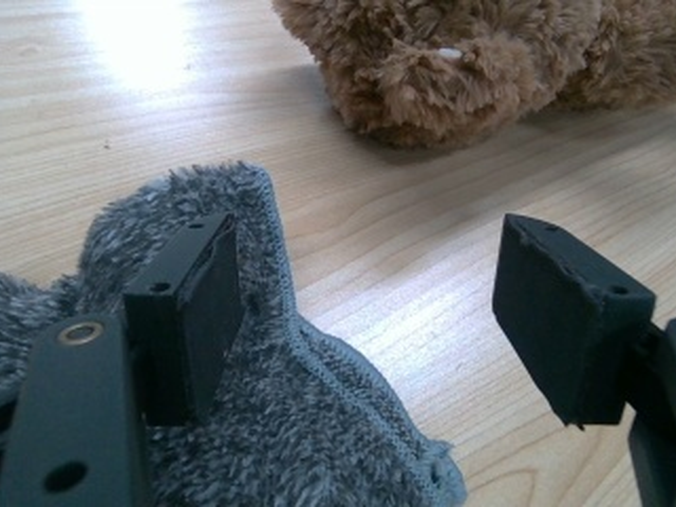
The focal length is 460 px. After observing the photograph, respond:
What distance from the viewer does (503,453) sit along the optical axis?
0.158 metres

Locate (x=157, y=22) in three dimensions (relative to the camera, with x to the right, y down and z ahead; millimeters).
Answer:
(-115, -148, 291)

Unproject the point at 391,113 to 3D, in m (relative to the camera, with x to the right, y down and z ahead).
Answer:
(0.026, -0.069, 0.224)

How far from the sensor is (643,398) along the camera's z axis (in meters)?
0.071

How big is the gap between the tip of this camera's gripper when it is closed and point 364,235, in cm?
10.2

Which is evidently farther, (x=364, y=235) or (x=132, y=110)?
(x=132, y=110)

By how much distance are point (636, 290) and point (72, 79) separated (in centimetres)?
27.3

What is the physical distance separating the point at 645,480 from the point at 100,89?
27.2 cm

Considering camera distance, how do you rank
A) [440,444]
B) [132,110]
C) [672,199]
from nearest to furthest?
[440,444] → [132,110] → [672,199]

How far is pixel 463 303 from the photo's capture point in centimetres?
19.5

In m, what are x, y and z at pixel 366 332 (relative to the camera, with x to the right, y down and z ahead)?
(0.011, 0.031, 0.179)

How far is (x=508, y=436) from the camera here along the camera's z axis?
0.162 metres

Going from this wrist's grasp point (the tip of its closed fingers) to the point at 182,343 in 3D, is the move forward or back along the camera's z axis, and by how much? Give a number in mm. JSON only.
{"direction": "back", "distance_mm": 34}

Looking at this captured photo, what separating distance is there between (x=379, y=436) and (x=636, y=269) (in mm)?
169

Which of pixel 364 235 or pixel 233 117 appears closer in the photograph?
pixel 364 235

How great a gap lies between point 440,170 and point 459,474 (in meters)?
0.153

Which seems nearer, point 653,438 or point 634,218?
point 653,438

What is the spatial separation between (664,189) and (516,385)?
183 millimetres

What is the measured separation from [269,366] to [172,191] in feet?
0.243

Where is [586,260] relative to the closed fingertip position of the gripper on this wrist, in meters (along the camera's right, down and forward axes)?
(0.040, 0.006, -0.025)

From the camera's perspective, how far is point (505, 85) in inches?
8.37

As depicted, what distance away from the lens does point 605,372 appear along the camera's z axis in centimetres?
7.5

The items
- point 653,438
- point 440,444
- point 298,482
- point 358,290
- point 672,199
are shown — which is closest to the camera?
point 653,438

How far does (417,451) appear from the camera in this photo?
0.140 metres

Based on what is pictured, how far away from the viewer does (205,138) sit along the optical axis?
232mm

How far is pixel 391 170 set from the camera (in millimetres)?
241

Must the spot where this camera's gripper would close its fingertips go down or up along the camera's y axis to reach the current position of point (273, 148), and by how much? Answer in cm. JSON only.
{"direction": "up", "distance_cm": 4.9}
